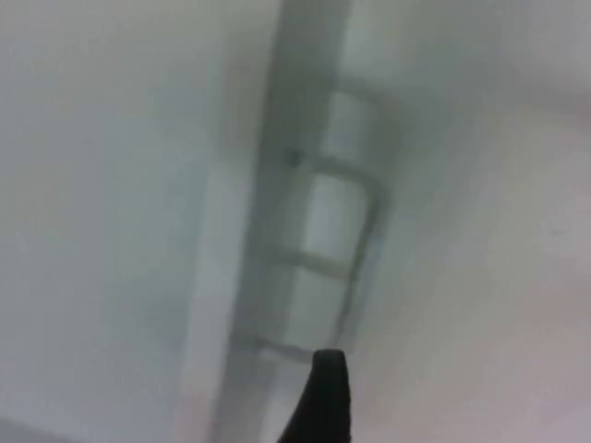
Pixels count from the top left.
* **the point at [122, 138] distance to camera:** 223 mm.
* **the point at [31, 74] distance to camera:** 231 mm.
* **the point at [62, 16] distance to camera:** 221 mm.
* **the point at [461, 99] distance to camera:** 176 mm.
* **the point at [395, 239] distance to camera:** 194 mm.
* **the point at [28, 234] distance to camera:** 252 mm.
